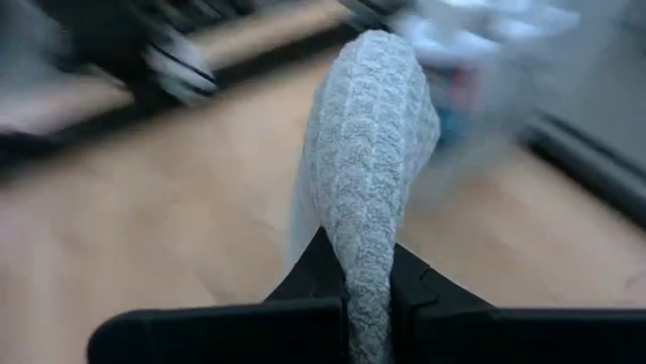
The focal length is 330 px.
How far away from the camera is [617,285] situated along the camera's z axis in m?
0.274

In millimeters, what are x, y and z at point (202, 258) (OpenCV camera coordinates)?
(-119, 72, 318)

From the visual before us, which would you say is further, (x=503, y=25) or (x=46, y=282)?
(x=46, y=282)

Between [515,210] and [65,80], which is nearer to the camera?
[515,210]

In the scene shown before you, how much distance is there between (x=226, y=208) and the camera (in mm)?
351

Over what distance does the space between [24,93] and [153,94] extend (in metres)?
0.222

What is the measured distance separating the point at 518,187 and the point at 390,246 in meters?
0.325

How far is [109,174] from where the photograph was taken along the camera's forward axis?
39.4 centimetres

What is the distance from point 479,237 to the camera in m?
0.311

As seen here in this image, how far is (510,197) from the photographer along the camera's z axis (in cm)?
33.4

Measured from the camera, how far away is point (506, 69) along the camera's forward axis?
0.280 metres

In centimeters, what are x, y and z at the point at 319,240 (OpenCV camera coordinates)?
(-0.1, 1.5, 8.9)

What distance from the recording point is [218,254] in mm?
319

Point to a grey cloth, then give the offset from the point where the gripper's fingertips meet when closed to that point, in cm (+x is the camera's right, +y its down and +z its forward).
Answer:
(368, 152), offset (0.1, -2.7, -2.7)

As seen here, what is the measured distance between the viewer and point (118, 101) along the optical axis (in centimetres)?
44.9

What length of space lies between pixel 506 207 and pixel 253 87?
0.364 metres

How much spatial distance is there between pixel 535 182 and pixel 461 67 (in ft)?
0.554
